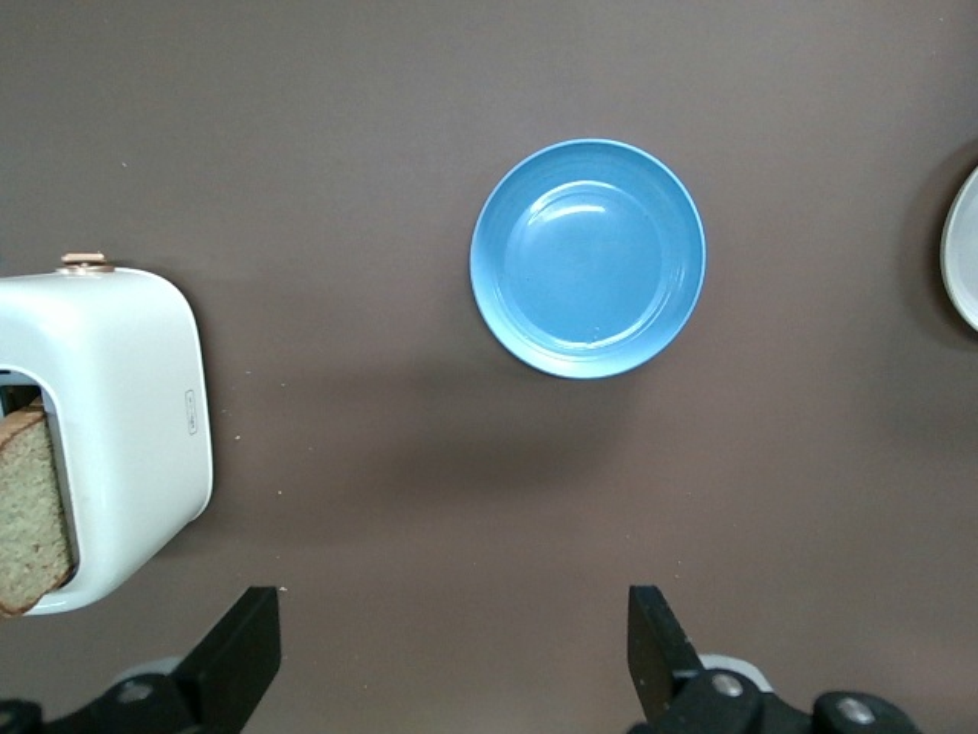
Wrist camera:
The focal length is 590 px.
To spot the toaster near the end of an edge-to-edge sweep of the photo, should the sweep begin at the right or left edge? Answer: right
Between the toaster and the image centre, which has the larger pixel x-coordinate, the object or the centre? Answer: the centre
